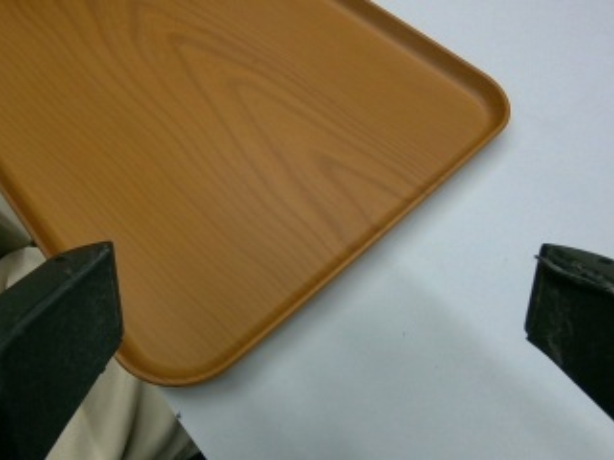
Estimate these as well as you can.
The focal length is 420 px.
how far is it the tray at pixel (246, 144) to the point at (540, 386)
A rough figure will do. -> 7 inches
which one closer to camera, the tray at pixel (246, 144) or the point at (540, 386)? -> the point at (540, 386)
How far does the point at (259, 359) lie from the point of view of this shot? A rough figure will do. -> 7 inches
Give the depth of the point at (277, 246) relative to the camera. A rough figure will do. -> 8 inches
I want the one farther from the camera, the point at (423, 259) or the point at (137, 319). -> the point at (423, 259)
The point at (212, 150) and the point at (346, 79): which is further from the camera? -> the point at (346, 79)
